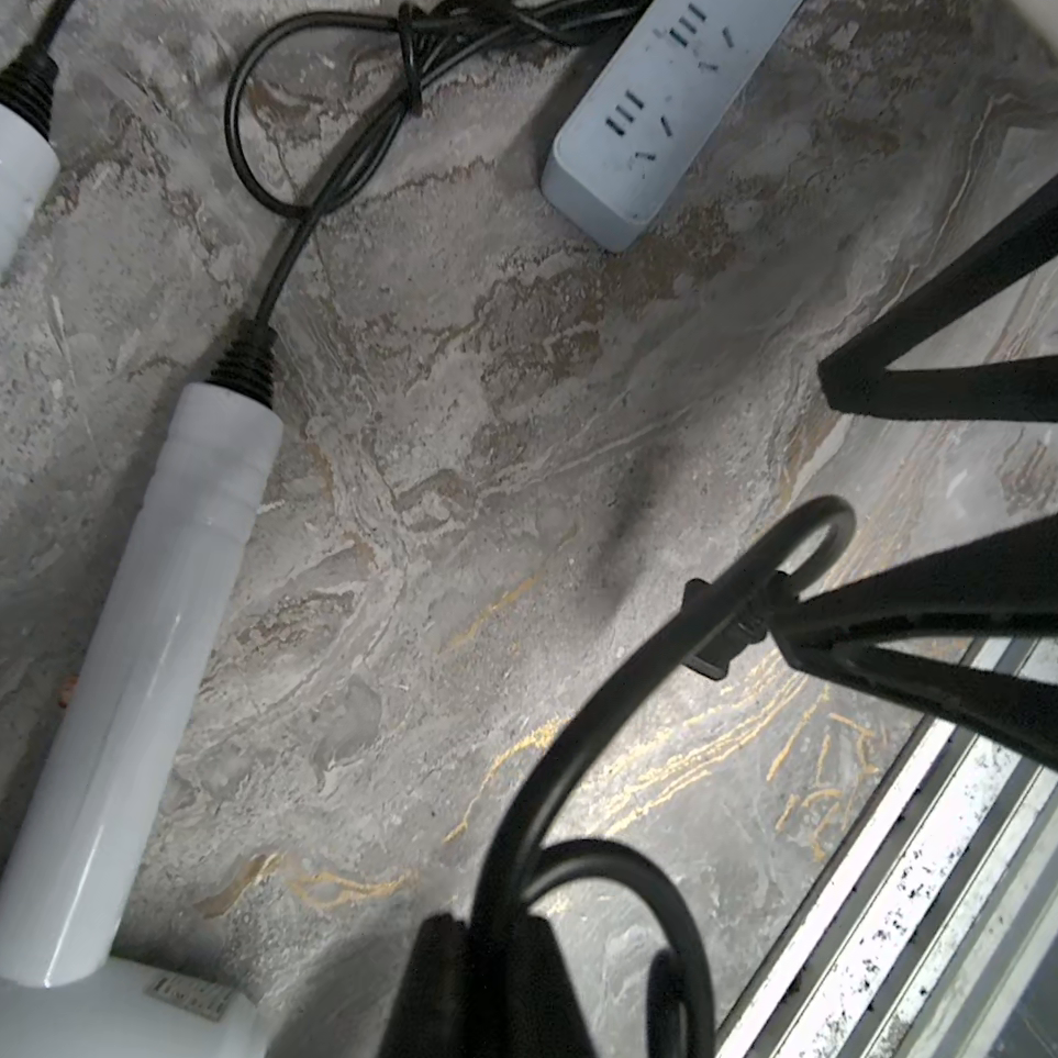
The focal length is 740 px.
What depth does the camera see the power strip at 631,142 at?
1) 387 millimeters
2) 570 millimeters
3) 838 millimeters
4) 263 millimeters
4
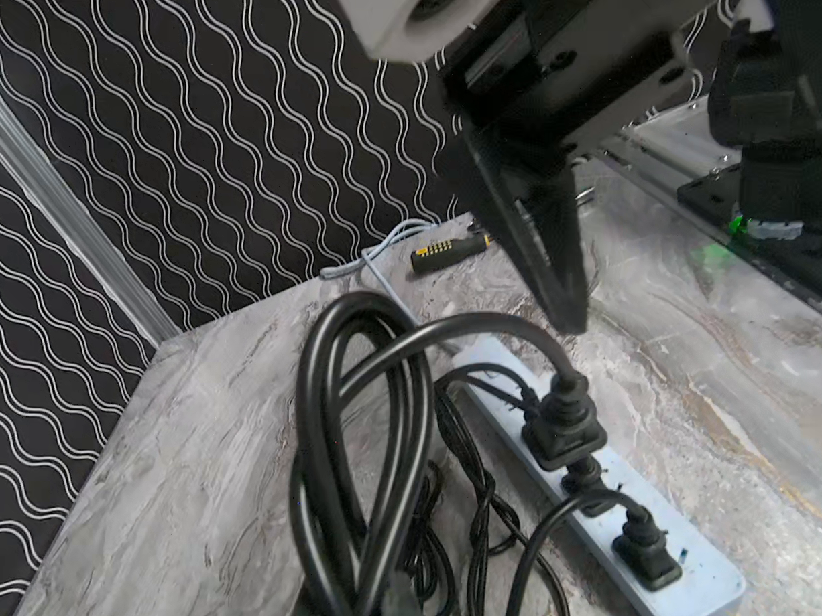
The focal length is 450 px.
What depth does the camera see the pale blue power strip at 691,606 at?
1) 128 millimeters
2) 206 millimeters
2
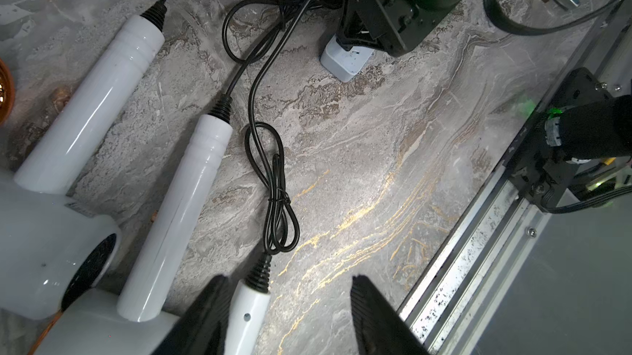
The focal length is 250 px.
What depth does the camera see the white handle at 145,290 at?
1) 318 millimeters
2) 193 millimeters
2
